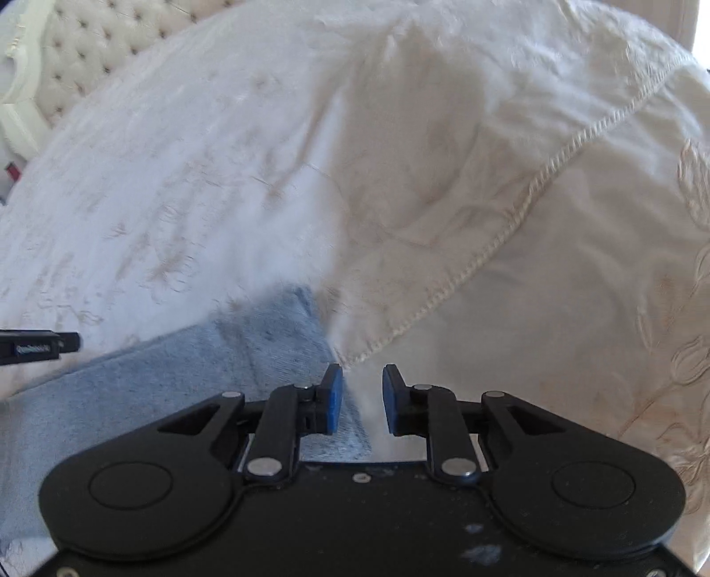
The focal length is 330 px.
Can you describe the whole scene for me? A black gripper is held over a bed with a shiny, pale cover that has a stitched seam and embroidered designs. A grey-blue piece of cloth lies on the bed, partly hidden by the gripper. A tufted headboard with a pale frame shows in the top left corner, and a dark object pokes in from the left edge.
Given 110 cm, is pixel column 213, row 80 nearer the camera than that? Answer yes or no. yes
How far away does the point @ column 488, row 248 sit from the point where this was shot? 18 cm
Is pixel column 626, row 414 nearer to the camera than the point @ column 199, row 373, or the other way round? pixel column 626, row 414
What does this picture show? It shows a robot gripper above a bed where a piece of fabric is lying.
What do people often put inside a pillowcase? A pillow.
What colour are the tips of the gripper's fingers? The fingertips are blue on their inner sides.
